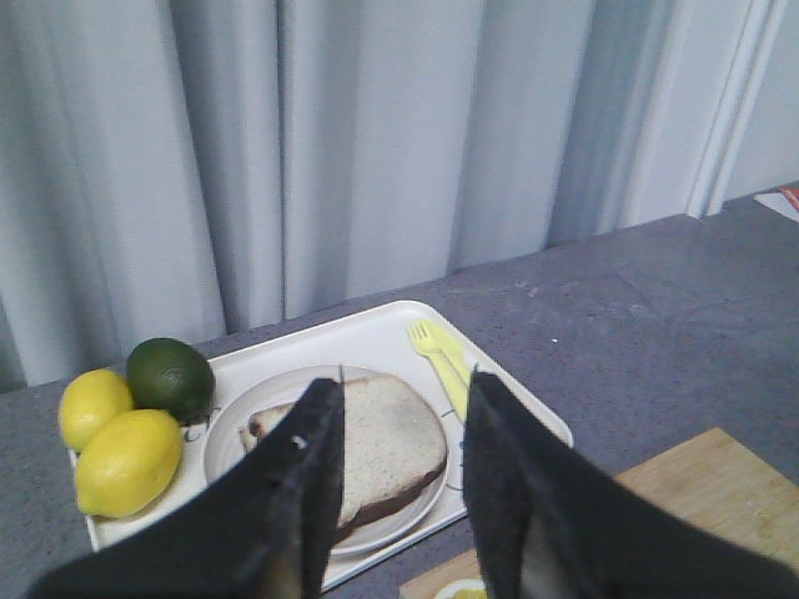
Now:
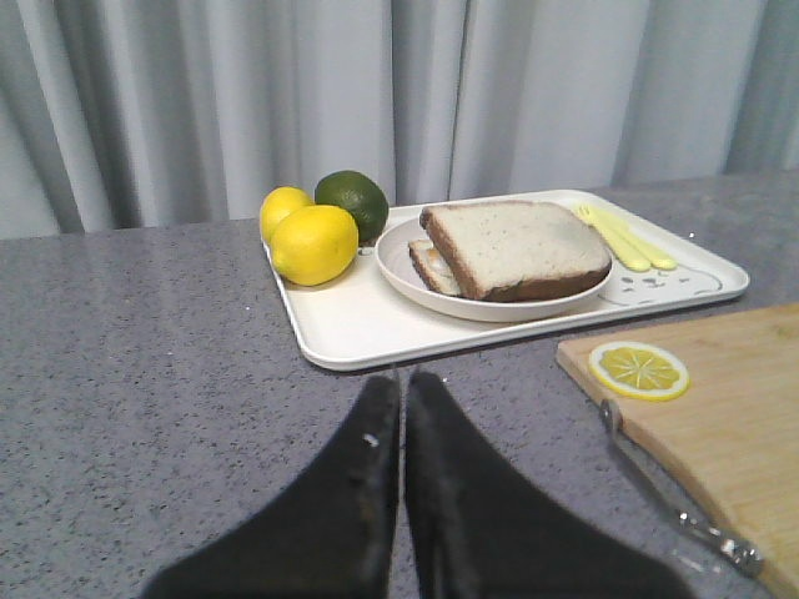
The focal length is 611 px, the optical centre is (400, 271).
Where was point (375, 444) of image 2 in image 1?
on the gripper
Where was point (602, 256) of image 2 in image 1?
[439, 445]
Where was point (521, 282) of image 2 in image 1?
[359, 511]
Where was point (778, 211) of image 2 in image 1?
[595, 307]
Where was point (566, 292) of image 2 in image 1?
[405, 502]
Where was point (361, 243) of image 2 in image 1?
[187, 419]
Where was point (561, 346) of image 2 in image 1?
[402, 591]
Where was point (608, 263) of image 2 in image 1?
[445, 455]
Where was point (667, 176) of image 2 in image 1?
[498, 252]
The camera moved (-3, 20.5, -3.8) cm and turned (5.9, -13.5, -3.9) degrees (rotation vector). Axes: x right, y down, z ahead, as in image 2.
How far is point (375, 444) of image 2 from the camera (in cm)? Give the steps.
In image 1: it moves with the camera, so can't triangulate
Estimated depth ≈ 9.0 cm
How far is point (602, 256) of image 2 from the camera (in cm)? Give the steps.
In image 1: (439, 445)
Lens distortion: small
With the camera's turn undone = (439, 445) rotated by (-5.9, 13.5, 3.9) degrees = (577, 532)
Parallax in y = 532 − 256 = 276 px
Pixels from centre = 532 − 271 = 261 px
Depth = (focal length × move down − pixels from centre × move ahead) / parallax = (611 × 20.5 − 261 × (-3.8)) / 276 = (12525.5 − (-991.8)) / 276 = 13517.3 / 276 = 49.0 cm
